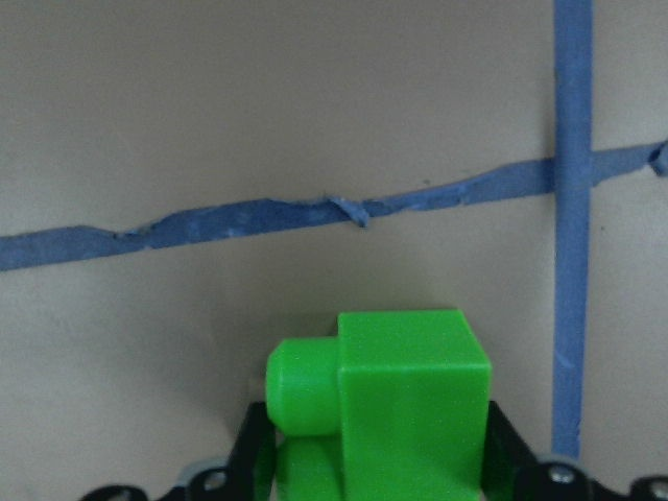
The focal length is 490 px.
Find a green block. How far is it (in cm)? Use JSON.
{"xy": [388, 396], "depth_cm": 12.1}
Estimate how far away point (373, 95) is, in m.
0.128
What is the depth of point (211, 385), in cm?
15.7
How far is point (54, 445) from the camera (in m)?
0.164
